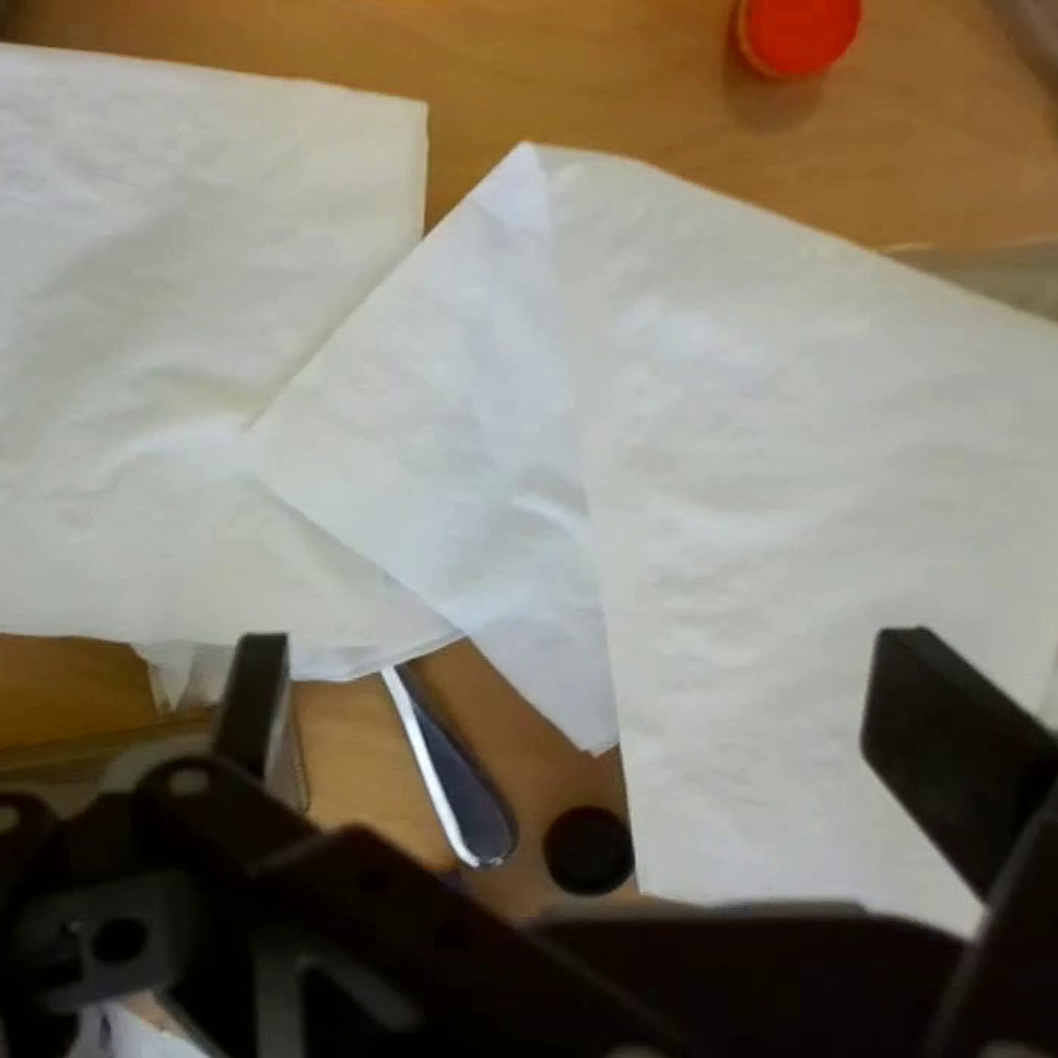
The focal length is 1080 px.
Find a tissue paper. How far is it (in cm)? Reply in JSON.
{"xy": [105, 225], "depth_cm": 28.8}
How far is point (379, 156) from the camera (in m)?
0.293
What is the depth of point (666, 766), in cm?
25.2
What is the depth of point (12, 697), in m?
0.347
